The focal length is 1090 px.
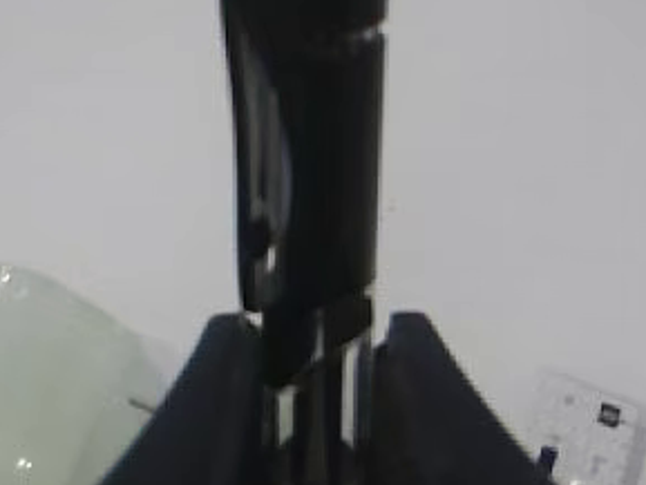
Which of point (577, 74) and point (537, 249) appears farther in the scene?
point (577, 74)

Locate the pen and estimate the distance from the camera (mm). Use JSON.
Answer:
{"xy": [316, 139], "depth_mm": 94}

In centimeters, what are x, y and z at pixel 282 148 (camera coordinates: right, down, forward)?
(-0.4, -0.8, 9.5)

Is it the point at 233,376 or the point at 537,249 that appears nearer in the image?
the point at 233,376

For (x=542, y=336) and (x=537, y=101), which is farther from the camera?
(x=537, y=101)

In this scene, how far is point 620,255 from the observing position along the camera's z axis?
528 mm

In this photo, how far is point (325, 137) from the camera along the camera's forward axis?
0.094 m

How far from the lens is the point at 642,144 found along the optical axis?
1.983 ft

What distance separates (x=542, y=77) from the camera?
673mm

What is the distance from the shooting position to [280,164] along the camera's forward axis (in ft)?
0.316

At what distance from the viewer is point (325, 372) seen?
108mm

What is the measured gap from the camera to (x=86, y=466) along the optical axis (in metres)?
0.405

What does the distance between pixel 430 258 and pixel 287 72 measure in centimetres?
44.8

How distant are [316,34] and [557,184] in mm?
505

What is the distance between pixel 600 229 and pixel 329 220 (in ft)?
1.536

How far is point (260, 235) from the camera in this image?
4.03 inches

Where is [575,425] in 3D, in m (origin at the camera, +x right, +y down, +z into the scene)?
(0.061, 0.044, 0.272)

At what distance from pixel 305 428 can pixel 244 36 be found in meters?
0.041
